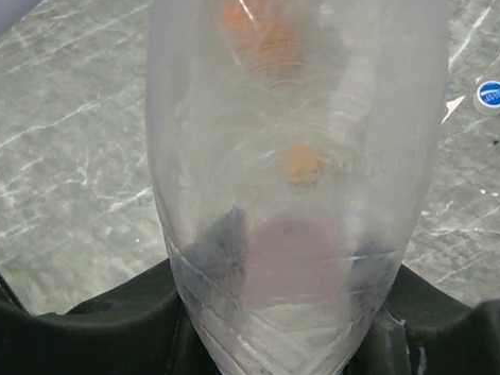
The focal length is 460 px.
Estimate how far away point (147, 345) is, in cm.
6.0
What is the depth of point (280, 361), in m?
0.062
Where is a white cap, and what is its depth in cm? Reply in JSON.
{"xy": [493, 92], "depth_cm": 43.2}
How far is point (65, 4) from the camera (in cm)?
59.0
